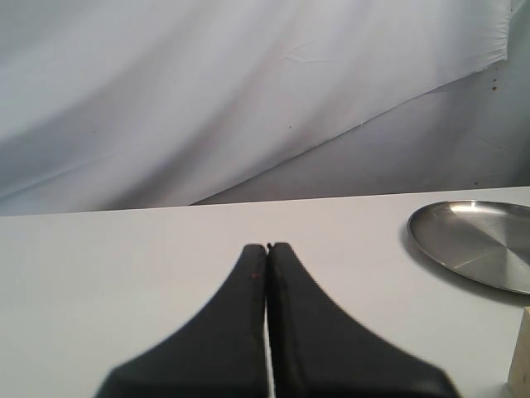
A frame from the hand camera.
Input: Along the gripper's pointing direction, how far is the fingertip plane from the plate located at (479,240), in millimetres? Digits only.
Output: 293
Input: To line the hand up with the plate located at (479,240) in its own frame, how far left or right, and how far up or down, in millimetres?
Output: right: 231, down: 144
